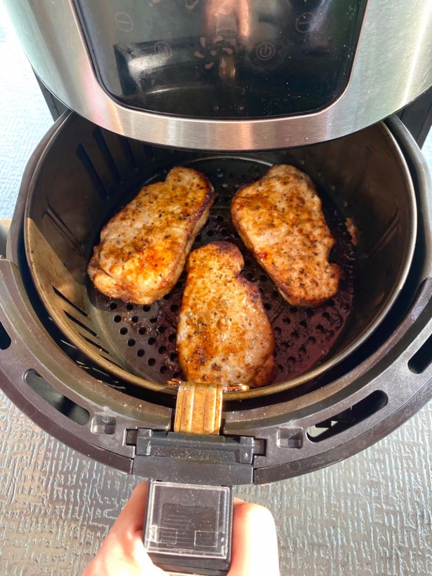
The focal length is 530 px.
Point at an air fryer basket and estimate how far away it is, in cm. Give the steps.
Position in the image: (149, 331)
Endpoints: (27, 248), (413, 245)
Span in pixels = √((413 - 27)² + (248 - 245)²) = 386 px
Physical span ≈ 22.0 cm
Depth = focal length × physical span / span in pixels = 530 × 22.0 / 386 = 30.2 cm
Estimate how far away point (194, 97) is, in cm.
21.1
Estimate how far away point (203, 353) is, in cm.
28.3
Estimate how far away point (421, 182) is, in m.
0.245
